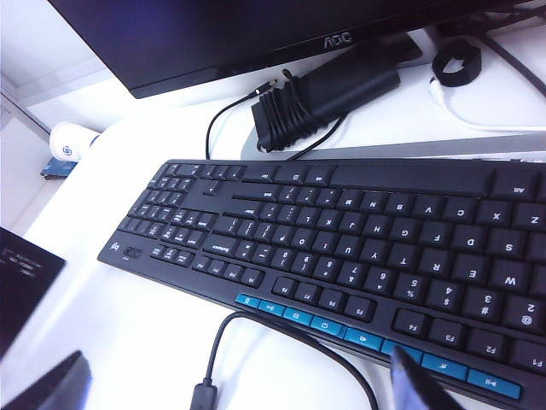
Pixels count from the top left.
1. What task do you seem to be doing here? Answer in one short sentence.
I seem to be tidying or handling items on a computer desk, perhaps the cable in front of me.
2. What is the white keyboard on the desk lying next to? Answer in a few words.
The keyboard is black, beside black cables.
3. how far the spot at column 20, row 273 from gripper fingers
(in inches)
14.9
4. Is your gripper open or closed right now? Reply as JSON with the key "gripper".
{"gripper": "open"}
